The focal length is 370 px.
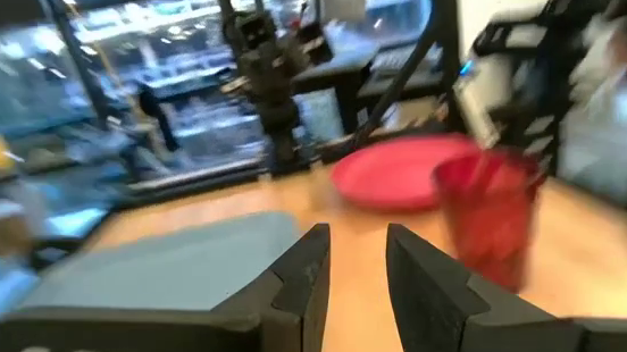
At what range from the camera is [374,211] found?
1.721ft

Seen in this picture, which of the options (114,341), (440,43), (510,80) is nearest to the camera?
(114,341)

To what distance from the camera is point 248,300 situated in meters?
0.062

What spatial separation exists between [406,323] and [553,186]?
495mm

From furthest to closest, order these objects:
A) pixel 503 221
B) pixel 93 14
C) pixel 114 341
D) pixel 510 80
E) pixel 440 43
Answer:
pixel 93 14 > pixel 510 80 > pixel 440 43 > pixel 503 221 > pixel 114 341

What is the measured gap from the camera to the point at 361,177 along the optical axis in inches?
24.47

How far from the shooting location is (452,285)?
0.066 metres

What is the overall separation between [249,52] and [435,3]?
37.1 centimetres

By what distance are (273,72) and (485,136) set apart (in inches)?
16.13

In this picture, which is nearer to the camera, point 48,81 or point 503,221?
point 503,221

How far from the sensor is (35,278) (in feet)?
1.825

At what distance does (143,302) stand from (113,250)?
0.145 m

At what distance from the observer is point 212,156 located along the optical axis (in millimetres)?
3203

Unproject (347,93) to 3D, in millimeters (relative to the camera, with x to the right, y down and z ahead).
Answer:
(107, -261, 1165)

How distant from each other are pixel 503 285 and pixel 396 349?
112mm

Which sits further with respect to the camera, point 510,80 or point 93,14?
point 93,14

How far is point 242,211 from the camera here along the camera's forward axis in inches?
24.68

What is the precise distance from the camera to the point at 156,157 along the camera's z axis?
2.678m

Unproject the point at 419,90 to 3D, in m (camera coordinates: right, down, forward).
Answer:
(0.312, -0.252, 1.072)

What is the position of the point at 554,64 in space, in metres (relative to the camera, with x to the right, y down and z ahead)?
(0.496, -0.230, 0.737)

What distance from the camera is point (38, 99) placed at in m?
2.890

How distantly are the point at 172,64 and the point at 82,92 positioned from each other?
73.5 centimetres

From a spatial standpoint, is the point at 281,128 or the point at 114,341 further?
the point at 281,128
